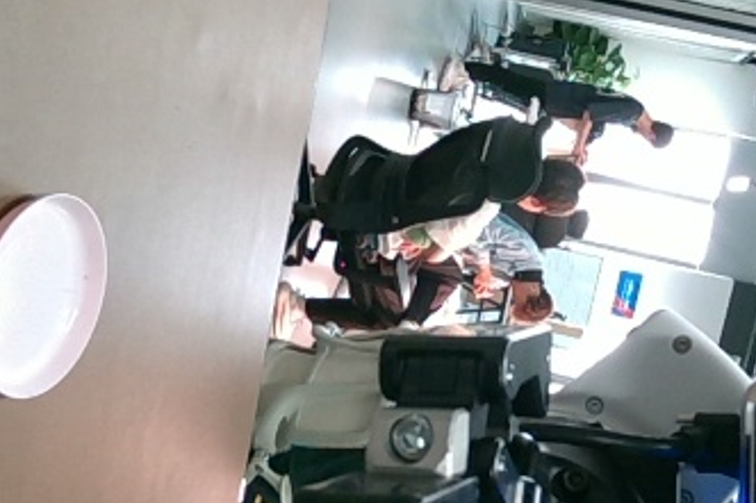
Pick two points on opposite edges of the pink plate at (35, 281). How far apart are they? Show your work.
True size: about 18.0 cm
Edges: (9, 394), (59, 193)
Apparent size = sqrt((59 - 9)^2 + (394 - 193)^2) = 207 px
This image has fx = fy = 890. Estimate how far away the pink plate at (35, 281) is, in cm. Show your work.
Depth = focal length * true size / apparent size = 890 * 18.0 / 207 = 77.4 cm
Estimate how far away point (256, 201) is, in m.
1.28
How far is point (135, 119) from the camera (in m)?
0.90
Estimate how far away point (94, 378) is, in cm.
92.6
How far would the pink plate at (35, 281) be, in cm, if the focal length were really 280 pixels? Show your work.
Depth = focal length * true size / apparent size = 280 * 18.0 / 207 = 24.3 cm
